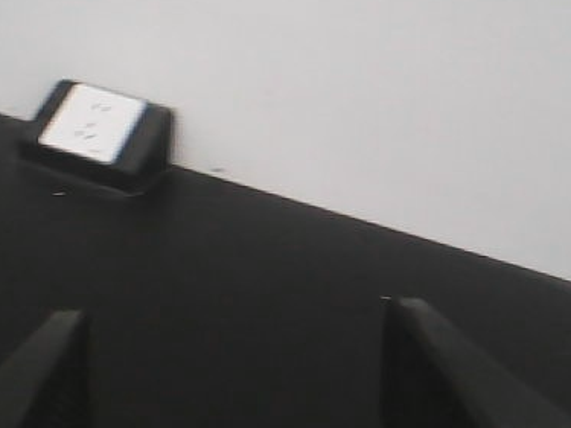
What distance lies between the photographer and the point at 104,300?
0.631m

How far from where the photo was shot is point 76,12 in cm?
80.9

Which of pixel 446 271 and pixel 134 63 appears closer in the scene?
pixel 446 271

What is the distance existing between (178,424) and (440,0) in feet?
1.420

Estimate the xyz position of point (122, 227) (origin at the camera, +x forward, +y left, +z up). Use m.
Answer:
(0.731, 0.160, -0.014)

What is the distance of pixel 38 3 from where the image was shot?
2.686 feet

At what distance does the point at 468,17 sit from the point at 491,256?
9.90 inches

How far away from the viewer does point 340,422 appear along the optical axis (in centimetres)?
56.3

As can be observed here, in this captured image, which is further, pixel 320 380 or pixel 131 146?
pixel 131 146

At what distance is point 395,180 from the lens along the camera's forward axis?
790mm

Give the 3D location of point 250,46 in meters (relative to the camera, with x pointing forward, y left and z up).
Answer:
(0.766, 0.036, 0.173)

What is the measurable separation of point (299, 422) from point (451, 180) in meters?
0.325

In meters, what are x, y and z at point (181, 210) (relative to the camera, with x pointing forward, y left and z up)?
(0.774, 0.107, 0.003)

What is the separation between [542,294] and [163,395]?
0.396 meters

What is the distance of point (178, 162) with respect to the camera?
859 mm

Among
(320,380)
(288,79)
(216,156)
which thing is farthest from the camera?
(216,156)

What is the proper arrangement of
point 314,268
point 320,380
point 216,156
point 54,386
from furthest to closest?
1. point 216,156
2. point 314,268
3. point 320,380
4. point 54,386

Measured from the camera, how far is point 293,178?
2.707ft

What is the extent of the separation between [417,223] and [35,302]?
0.399m

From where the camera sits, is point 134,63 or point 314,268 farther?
point 134,63

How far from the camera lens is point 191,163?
0.855 m

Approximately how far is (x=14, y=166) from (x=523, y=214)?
0.530 metres

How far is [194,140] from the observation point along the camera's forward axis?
0.841 m
